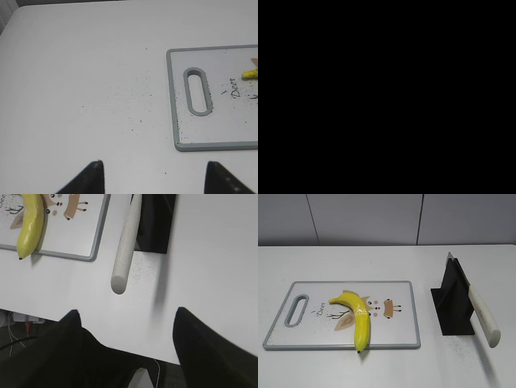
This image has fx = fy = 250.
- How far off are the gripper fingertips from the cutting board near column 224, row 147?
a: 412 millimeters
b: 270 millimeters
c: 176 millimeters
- b
